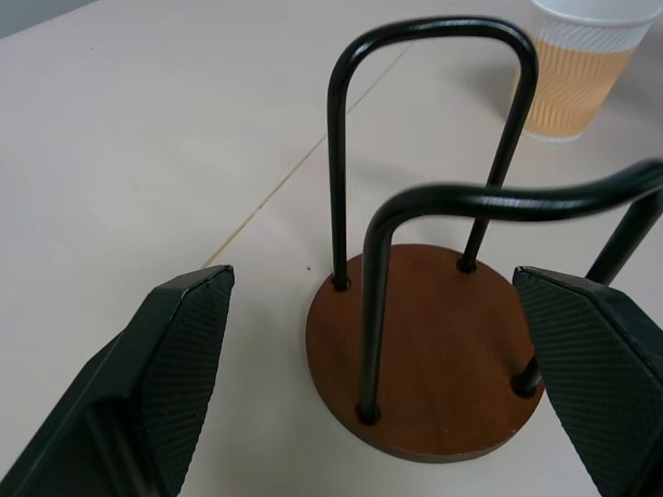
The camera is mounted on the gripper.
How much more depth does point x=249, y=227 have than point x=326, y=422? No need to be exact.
76 mm
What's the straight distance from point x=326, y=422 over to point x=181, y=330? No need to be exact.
124 mm
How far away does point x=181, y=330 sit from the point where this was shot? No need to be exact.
72 mm
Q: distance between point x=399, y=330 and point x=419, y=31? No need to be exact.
124 mm
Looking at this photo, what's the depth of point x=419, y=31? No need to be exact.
120 mm
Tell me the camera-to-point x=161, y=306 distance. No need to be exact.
72 mm
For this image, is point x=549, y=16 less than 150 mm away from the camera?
No
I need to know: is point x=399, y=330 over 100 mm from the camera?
Yes
